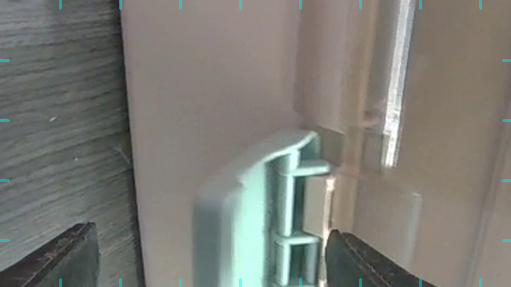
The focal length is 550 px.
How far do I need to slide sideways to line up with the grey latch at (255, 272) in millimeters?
Right by 14 mm.

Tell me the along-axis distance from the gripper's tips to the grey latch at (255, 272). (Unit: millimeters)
About 8 mm.

